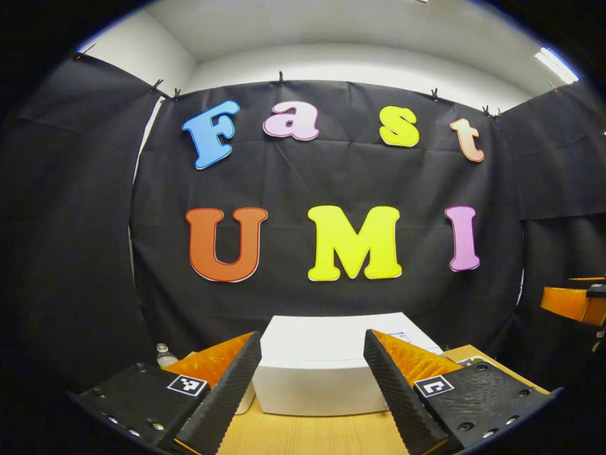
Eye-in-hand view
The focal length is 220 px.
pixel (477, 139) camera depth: 0.77 m.
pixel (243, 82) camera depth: 0.82 m.
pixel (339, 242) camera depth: 0.76 m.
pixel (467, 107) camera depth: 0.80 m.
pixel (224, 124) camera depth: 0.78 m.
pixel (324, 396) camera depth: 0.33 m.
